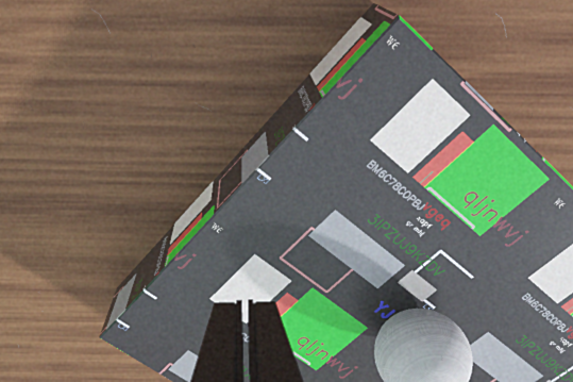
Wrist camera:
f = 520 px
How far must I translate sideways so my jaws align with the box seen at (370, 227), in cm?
5.5 centimetres right
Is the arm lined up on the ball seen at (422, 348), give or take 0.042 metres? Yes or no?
no
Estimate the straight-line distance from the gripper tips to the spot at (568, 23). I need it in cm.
20.6 centimetres
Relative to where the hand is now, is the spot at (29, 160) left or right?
left
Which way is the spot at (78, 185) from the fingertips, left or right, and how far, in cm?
8.1 centimetres left
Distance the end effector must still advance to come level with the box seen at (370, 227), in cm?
10.4 centimetres
